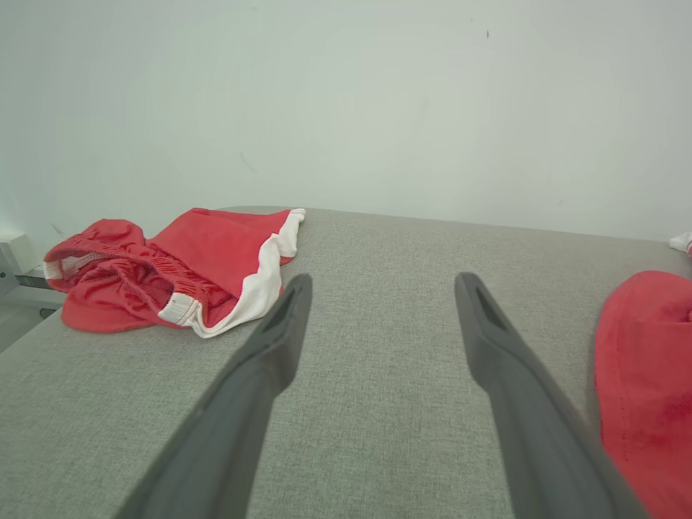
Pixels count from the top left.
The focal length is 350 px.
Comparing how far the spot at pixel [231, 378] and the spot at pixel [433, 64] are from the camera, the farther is the spot at pixel [433, 64].
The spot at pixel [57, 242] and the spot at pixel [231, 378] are 37.6 in apart.
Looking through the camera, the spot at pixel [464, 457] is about 7.3 in away.
